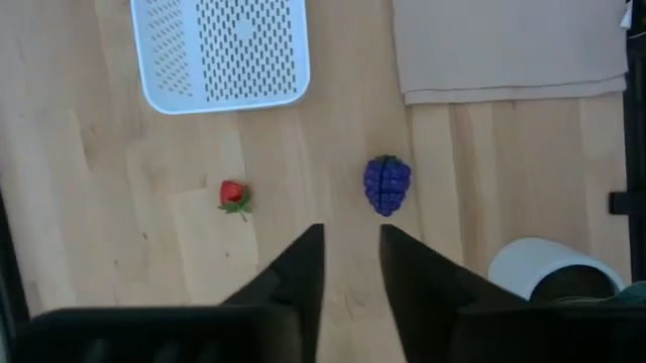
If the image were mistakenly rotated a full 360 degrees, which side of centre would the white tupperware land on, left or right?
left
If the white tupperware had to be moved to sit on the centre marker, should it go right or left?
right
